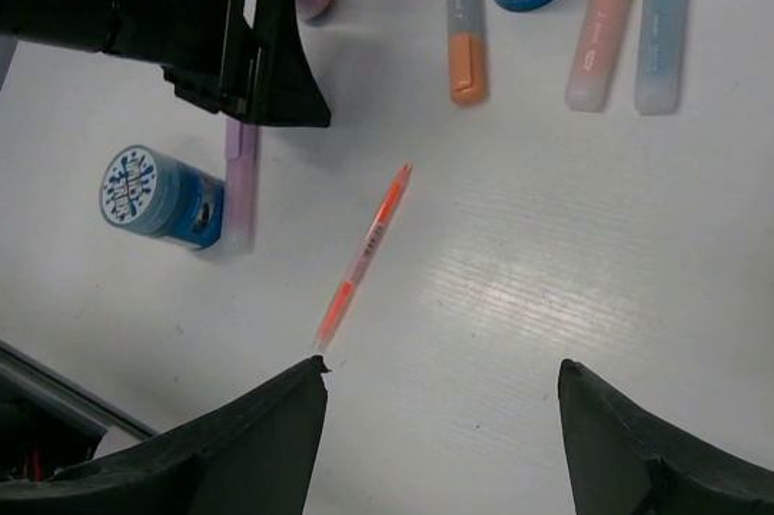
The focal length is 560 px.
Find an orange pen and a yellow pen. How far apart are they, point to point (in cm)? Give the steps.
Orange pen: at (358, 268), depth: about 39.4 cm
Yellow pen: at (610, 3), depth: about 34.2 cm
Offset in the image plane: about 22.9 cm
Depth offset = 39.4 - 34.2 = 5.2 cm
Distance = sqrt(offset in the image plane^2 + depth offset^2) = sqrt(22.9^2 + 5.2^2) = 23.5 cm
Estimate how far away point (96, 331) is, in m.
0.50
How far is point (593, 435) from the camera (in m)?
0.11
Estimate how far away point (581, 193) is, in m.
0.34
